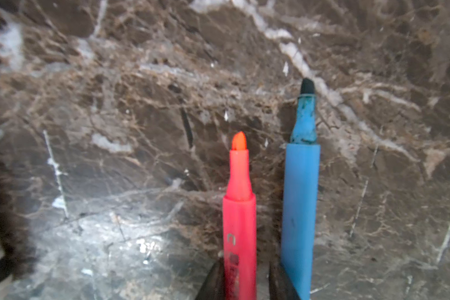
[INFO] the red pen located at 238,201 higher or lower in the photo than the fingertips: higher
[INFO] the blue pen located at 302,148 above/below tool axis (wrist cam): 2.2 inches up
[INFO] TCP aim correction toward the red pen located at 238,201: 0.1 inches left, 1.5 inches up
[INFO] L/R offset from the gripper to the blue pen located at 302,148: 0.9 inches right
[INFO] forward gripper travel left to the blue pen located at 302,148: 0.5 inches
